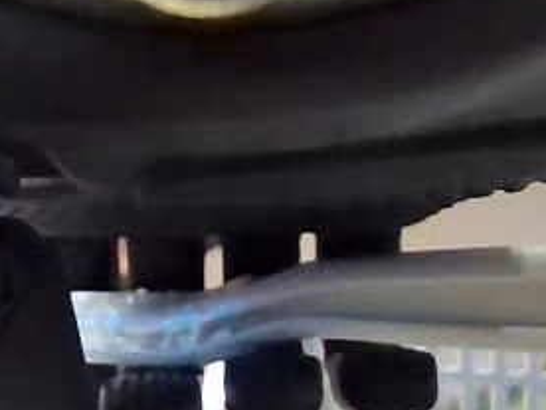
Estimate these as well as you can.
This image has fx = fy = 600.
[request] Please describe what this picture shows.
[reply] The picture is a blurry close-up in which a long, pale grey object with a bluish sheen at its left end extends in from the right, with dark shapes above and below it and a white, grid-like surface at the lower right.
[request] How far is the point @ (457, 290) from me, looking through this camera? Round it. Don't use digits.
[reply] eight centimetres
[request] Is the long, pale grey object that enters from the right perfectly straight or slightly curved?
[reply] It is slightly curved along its length.
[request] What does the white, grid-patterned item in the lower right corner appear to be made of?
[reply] It appears to be plastic.
